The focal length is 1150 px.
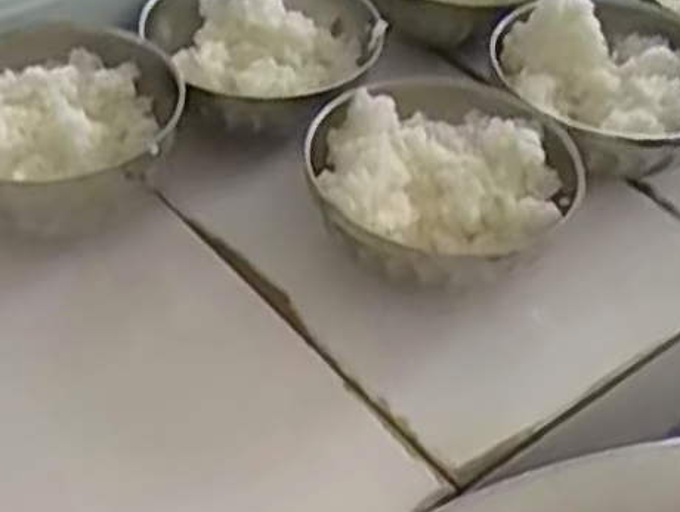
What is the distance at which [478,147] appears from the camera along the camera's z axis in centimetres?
66.6

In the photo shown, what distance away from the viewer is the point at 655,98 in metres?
0.718

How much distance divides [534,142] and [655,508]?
216 mm

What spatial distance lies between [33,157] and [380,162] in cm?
19.2

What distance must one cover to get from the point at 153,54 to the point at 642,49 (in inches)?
12.60

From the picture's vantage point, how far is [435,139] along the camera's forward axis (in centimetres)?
66.3

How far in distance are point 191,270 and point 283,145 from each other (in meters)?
0.118

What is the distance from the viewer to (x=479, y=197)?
0.646 metres

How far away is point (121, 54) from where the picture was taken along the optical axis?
0.700m

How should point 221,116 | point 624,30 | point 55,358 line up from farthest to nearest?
point 624,30 → point 221,116 → point 55,358

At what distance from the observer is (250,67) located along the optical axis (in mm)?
713

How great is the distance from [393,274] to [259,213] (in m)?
0.161

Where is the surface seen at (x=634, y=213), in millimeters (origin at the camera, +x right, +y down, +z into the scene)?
(177, -26, 699)

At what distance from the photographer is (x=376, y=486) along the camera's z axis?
1.812 ft

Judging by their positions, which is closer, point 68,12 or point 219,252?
point 219,252

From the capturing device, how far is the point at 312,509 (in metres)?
0.543

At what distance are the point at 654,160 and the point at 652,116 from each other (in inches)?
1.04

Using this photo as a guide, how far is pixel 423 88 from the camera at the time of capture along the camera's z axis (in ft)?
2.254

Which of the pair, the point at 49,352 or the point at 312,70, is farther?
the point at 312,70

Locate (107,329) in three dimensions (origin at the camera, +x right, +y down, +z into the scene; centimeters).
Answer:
(-12.8, 4.0, 63.1)

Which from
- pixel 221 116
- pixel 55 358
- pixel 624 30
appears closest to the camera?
pixel 55 358

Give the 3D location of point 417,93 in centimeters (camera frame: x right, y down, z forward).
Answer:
(4.6, -9.7, 68.8)
